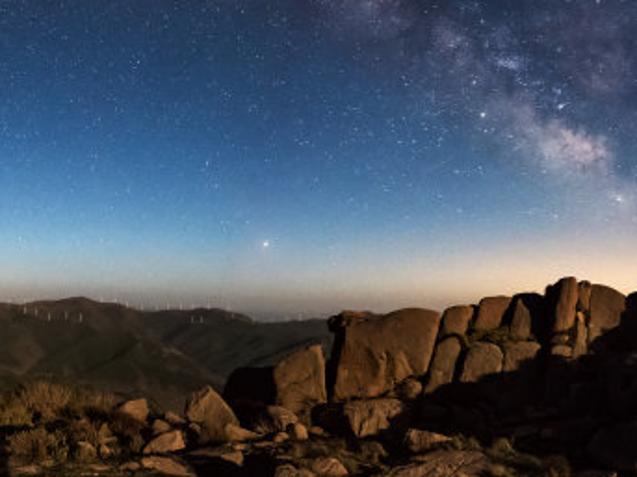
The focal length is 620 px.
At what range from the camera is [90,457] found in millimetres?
13635

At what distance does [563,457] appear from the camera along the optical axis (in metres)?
14.5

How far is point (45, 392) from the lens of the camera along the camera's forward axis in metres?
17.8

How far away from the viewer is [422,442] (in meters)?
15.9

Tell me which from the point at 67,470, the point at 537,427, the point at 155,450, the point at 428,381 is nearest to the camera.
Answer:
the point at 67,470

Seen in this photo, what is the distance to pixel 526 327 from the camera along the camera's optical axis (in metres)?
25.1

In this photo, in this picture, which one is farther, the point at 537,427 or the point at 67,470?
the point at 537,427

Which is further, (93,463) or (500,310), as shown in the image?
(500,310)

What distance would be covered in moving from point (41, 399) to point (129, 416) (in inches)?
108

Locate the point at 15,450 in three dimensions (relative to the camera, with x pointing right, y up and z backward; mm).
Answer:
(-6492, -4505, -13049)

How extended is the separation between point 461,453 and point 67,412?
10268mm

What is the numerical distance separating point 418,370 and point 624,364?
741 cm

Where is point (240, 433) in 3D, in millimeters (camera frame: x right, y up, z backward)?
(-2144, -5176, -16817)

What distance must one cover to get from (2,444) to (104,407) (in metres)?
3.30

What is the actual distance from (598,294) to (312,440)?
1506 cm

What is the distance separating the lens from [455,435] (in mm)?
18214

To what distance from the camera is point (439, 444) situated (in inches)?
631

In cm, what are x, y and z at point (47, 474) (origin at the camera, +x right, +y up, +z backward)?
(-538, -464, -1216)

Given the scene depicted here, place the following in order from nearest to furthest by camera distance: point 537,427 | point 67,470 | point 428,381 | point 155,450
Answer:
1. point 67,470
2. point 155,450
3. point 537,427
4. point 428,381

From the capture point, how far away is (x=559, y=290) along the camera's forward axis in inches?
1000

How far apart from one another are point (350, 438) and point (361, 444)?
1.95m

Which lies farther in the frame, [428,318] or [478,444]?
[428,318]

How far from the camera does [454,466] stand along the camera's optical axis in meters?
13.5
